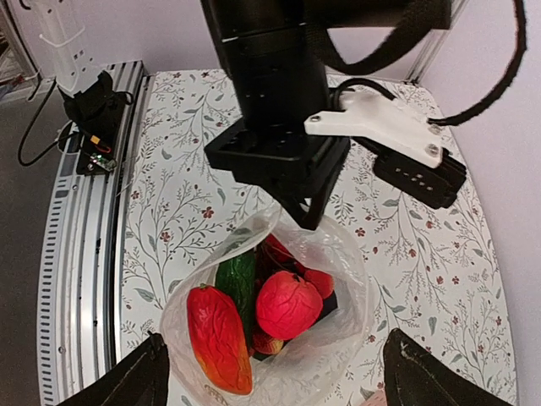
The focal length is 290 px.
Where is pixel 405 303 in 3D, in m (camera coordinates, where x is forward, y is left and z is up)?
(0.414, -0.217, -0.166)

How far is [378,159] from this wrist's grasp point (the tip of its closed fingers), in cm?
11.2

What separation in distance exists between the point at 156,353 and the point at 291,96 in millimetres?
134

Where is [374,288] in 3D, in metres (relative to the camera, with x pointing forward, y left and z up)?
(0.421, -0.163, -0.137)

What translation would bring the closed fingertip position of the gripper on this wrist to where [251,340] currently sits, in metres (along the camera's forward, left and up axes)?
(0.177, 0.022, -0.090)

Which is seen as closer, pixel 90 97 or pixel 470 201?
pixel 90 97

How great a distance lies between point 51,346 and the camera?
31.1 centimetres

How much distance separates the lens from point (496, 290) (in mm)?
438

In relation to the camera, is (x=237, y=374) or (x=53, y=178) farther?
(x=53, y=178)

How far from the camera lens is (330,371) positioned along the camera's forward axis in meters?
0.357

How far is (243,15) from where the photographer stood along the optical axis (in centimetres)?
12.0

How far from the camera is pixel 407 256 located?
45.1cm

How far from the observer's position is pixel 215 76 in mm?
584

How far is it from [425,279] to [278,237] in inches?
13.03

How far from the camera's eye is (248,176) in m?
0.161

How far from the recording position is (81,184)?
434 millimetres

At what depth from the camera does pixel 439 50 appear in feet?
1.961

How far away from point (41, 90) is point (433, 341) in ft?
3.256

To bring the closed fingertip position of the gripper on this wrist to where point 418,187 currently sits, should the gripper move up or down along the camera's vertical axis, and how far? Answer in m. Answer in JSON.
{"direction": "up", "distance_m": 0.060}

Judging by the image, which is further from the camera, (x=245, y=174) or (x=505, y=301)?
(x=505, y=301)

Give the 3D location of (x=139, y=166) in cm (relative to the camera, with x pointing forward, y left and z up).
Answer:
(46.5, 23.1, 6.0)

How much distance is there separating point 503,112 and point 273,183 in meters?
0.585

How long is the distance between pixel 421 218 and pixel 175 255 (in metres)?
0.432

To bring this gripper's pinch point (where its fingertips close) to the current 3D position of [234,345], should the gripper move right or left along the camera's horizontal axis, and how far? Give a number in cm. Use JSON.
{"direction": "left", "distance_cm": 3.3}

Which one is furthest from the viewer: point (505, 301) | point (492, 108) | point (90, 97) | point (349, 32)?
point (349, 32)

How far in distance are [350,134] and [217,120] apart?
42.6 cm

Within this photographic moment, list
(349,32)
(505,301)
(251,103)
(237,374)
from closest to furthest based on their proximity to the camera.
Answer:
(251,103), (237,374), (505,301), (349,32)
